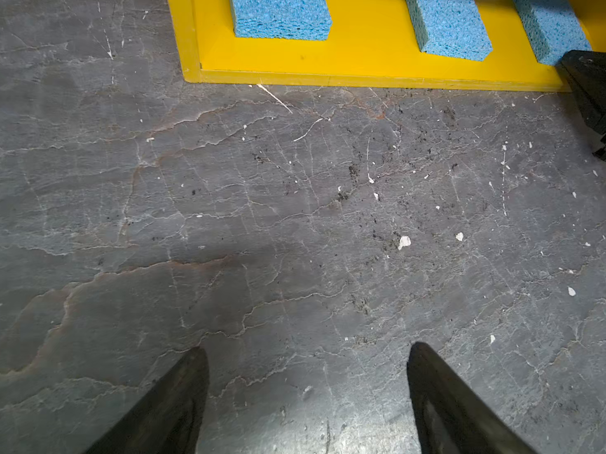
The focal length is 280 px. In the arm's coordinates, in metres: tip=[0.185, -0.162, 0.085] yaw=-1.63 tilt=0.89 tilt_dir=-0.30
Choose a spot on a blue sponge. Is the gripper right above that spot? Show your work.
Blue sponge: at (278, 4)
Going straight down, the gripper lands at: (275, 350)
Error right in the image: about -0.011 m
Error up in the image: about 0.226 m
Image right, in the arm's axes = (cos(yaw), sin(yaw)) = (cos(-1.63), sin(-1.63)) = (-0.059, -0.998)
Image up, in the arm's axes = (-sin(yaw), cos(yaw)) = (0.998, -0.059)
Move = error right * image right + error up * image up = -0.011 * (-0.059, -0.998) + 0.226 * (0.998, -0.059) = (0.226, -0.002) m
Target = tip + move = (0.185, -0.162) + (0.226, -0.002) = (0.411, -0.164) m
Distance to move = sqrt(0.226^2 + (-0.002)^2) = 0.226 m
Lined up (within 0.02 m)? 0.226 >= 0.02, so no
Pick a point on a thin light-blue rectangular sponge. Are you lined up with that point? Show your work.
Thin light-blue rectangular sponge: at (448, 26)
Going straight down, the gripper lands at: (275, 350)
Error right in the image: about 0.149 m
Error up in the image: about 0.257 m
Image right, in the arm's axes = (cos(yaw), sin(yaw)) = (cos(-1.63), sin(-1.63)) = (-0.059, -0.998)
Image up, in the arm's axes = (-sin(yaw), cos(yaw)) = (0.998, -0.059)
Move = error right * image right + error up * image up = 0.149 * (-0.059, -0.998) + 0.257 * (0.998, -0.059) = (0.248, -0.164) m
Target = tip + move = (0.185, -0.162) + (0.248, -0.164) = (0.433, -0.326) m
Distance to move = sqrt(0.248^2 + (-0.164)^2) = 0.297 m
Lined up (within 0.02 m)? 0.297 >= 0.02, so no
